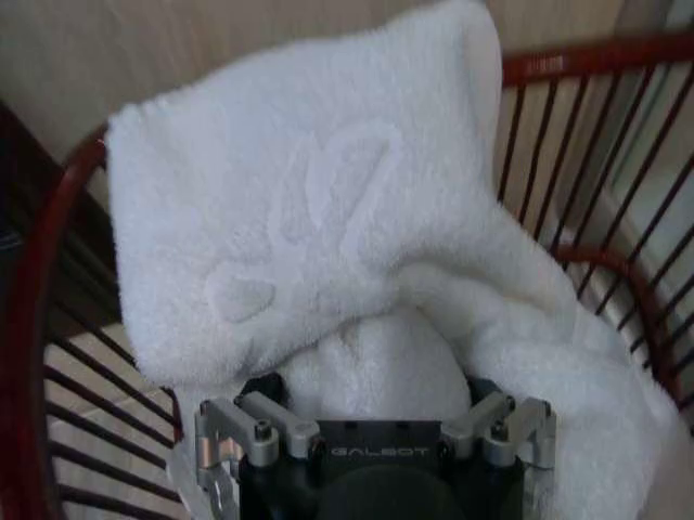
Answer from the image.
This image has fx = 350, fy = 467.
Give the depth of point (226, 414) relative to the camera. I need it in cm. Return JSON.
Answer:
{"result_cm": 13.7}
